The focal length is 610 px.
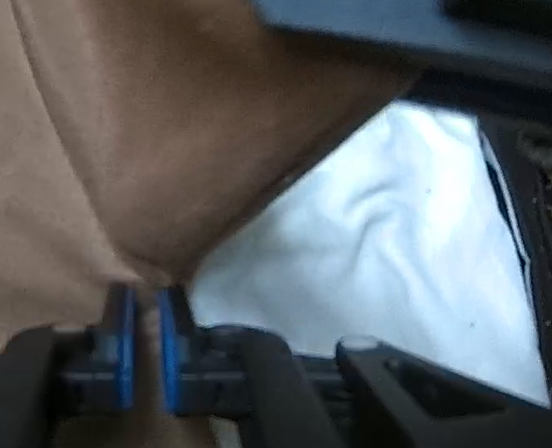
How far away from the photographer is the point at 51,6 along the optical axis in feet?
0.552

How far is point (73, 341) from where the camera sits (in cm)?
10.2

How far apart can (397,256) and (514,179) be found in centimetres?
10.7

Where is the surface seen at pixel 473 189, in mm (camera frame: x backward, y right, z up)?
(-281, 95, 15)

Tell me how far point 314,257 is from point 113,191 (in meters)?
0.083

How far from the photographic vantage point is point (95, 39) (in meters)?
0.160

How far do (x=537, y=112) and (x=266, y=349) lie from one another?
59 millimetres

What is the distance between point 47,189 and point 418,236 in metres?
0.156

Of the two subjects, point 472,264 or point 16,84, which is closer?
point 16,84

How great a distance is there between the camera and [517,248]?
280 mm

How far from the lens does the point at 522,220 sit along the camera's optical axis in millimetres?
287

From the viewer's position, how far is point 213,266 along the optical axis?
17.7cm

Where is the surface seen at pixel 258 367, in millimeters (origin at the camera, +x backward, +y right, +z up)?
(-96, -2, -23)

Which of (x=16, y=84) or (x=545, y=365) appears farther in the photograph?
(x=545, y=365)

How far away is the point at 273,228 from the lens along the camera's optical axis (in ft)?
0.658

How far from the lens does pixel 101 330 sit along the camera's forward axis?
0.367 ft

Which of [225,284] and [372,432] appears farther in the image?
[225,284]
